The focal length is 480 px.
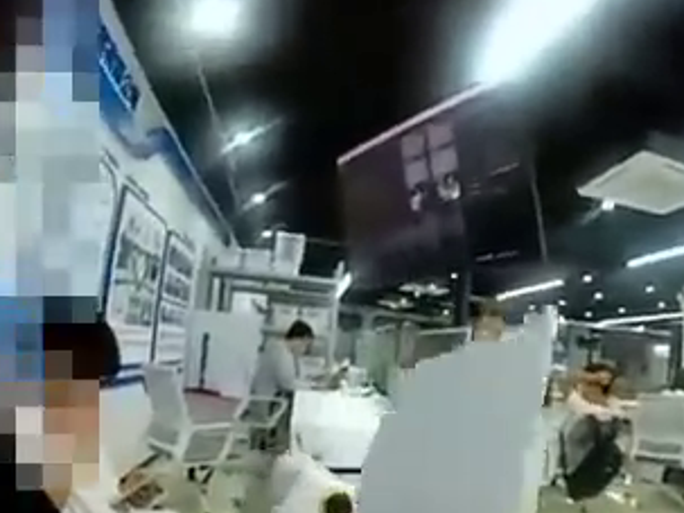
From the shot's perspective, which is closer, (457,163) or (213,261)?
(457,163)

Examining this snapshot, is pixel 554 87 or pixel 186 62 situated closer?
pixel 554 87

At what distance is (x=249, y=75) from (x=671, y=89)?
2729 millimetres

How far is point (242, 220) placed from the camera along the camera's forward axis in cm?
539.4

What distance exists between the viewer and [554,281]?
15.821 ft

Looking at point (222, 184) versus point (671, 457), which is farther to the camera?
point (222, 184)

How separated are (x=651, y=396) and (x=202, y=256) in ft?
14.03

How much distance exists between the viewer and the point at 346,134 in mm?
3656

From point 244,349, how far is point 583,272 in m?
3.69

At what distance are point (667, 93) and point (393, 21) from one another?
1.71 metres

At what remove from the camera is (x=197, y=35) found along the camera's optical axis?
8.914 ft

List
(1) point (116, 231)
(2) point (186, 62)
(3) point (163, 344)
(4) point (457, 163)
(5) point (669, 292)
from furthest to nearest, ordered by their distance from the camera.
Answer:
(5) point (669, 292) > (3) point (163, 344) > (2) point (186, 62) > (1) point (116, 231) > (4) point (457, 163)

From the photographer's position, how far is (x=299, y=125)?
3635 mm

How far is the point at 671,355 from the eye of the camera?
13.764 feet

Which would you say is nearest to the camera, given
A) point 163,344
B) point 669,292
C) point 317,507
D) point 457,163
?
point 317,507

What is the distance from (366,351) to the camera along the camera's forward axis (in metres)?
4.89

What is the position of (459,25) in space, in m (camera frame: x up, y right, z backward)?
(1.285, 0.582, -2.348)

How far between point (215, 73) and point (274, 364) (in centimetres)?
226.4

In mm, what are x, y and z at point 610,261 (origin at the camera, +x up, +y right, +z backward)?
(6, 2948, -4674)

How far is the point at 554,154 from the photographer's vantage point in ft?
10.88

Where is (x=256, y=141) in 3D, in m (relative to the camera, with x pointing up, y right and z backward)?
(0.977, -0.747, -3.931)

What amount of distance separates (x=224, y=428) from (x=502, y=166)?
260.1cm

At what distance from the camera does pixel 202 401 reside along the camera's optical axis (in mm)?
3817
